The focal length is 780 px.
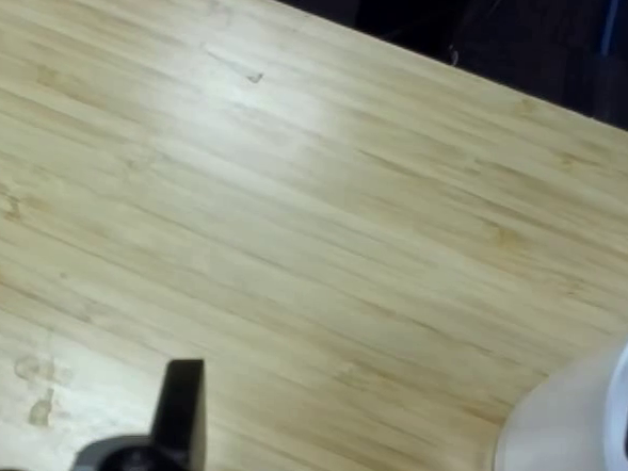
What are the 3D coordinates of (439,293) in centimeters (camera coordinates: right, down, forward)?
(3.9, 1.8, 24.7)

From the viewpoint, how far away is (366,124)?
0.267m

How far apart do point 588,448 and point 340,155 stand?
13.3 centimetres

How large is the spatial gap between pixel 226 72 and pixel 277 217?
5.6 cm

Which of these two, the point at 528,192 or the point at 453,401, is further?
the point at 528,192

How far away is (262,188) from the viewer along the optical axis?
0.256 m

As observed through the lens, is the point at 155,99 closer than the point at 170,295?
No

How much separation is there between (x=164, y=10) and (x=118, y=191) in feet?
0.228

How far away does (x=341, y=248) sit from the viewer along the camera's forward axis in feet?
0.823

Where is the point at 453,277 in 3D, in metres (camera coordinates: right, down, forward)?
(0.044, 0.014, 0.250)

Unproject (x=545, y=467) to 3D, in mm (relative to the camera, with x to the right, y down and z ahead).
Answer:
(55, 55, 185)

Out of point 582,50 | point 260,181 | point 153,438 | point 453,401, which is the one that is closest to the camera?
point 153,438

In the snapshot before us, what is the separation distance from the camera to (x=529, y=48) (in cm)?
117.1

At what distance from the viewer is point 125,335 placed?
23.7 cm

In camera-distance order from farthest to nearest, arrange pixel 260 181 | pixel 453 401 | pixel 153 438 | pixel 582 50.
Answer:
pixel 582 50 > pixel 260 181 > pixel 453 401 > pixel 153 438

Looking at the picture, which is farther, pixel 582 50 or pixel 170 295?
pixel 582 50

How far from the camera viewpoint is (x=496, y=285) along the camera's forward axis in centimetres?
25.0

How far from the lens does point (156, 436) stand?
0.124 metres

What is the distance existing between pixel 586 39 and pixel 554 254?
1019 mm

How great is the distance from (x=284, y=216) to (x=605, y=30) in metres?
1.069

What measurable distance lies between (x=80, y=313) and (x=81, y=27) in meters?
0.102

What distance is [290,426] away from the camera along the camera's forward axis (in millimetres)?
230

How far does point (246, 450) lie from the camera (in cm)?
22.7
